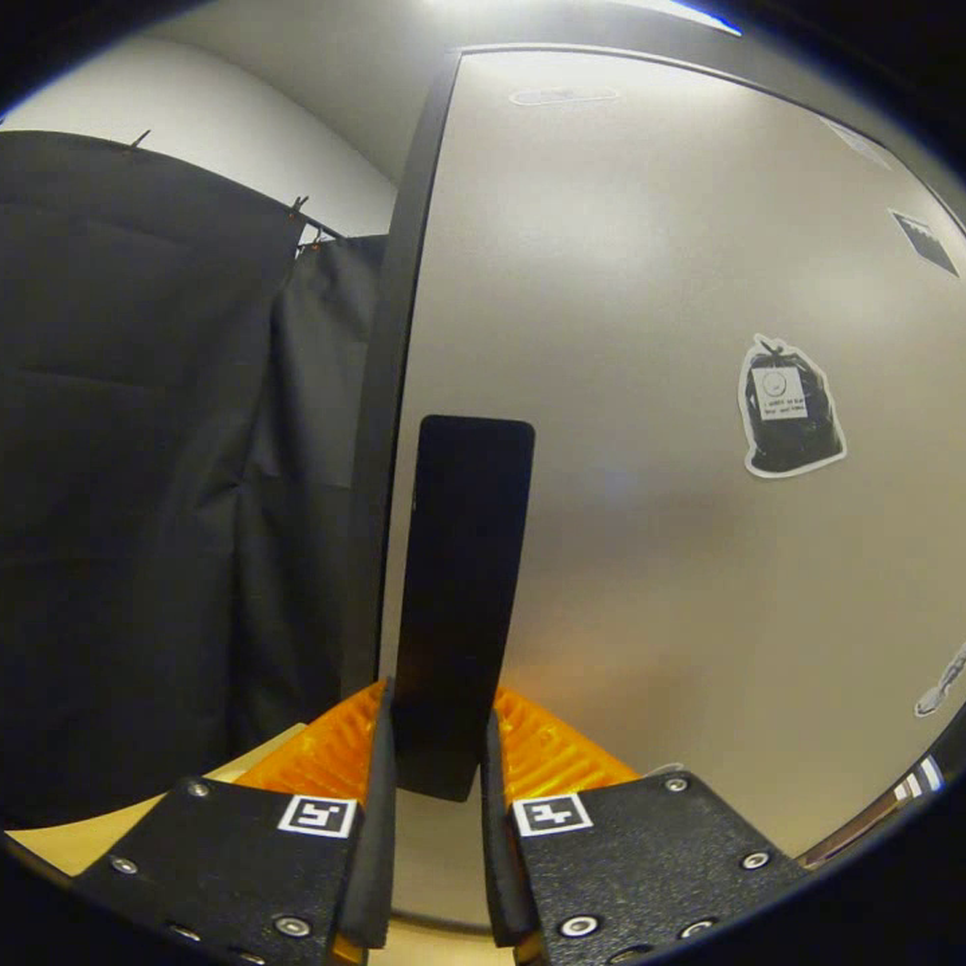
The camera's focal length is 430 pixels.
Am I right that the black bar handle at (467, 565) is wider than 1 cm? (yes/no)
Yes
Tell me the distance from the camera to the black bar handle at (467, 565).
11.8 cm or so.
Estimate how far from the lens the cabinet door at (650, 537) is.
Estimated at 13.7 cm.
